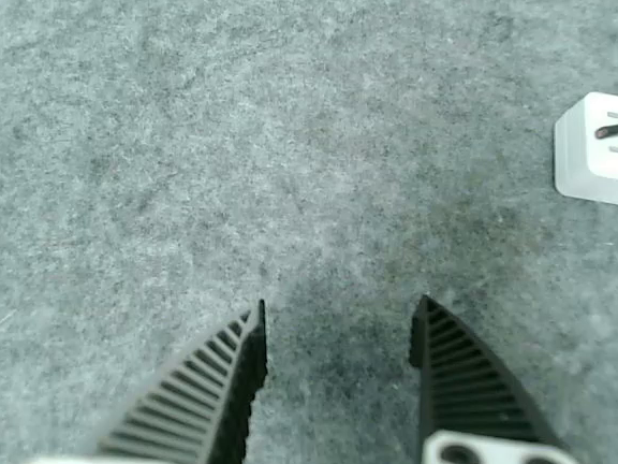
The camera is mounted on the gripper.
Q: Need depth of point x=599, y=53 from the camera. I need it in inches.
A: 7.1 in
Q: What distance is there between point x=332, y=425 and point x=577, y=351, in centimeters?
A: 7.9 cm
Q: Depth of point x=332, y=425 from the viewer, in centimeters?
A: 14.5 cm
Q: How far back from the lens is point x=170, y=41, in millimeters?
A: 184 mm
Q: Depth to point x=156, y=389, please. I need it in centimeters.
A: 9.2 cm
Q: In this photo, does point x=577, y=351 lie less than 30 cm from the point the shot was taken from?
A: Yes
